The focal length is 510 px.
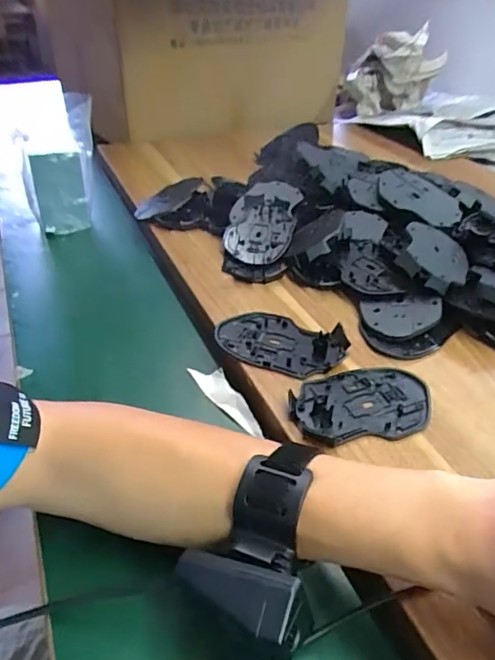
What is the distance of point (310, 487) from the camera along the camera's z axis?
26.0 cm

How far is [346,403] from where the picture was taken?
1.307 ft

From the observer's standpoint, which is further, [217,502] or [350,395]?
[350,395]

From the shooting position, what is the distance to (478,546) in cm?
22.0

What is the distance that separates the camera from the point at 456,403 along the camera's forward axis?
0.410m

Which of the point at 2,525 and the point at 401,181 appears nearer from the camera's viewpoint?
the point at 401,181

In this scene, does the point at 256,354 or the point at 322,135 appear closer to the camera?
the point at 256,354

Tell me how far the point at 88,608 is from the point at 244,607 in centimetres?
11.5

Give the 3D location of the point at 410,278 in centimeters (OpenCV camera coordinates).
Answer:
(15.6, -4.9, 48.7)

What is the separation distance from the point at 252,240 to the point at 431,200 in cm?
23.2

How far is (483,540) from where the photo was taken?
220mm

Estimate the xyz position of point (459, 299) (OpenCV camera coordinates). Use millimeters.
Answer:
(201, -29, 481)

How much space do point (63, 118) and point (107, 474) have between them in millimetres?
1277

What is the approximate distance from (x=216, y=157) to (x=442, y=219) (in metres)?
0.436

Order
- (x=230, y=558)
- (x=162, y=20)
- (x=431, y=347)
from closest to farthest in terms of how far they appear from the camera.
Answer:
(x=230, y=558) → (x=431, y=347) → (x=162, y=20)

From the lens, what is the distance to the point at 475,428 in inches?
15.27

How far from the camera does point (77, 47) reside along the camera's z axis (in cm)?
101.0

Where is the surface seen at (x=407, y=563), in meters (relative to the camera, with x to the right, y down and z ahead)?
(0.075, 0.109, 0.238)

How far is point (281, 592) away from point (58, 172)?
56.5cm

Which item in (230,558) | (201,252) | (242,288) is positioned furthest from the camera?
(201,252)

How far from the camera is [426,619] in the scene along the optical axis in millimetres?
276

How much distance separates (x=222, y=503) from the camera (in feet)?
0.905

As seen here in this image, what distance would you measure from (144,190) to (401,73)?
0.597 meters
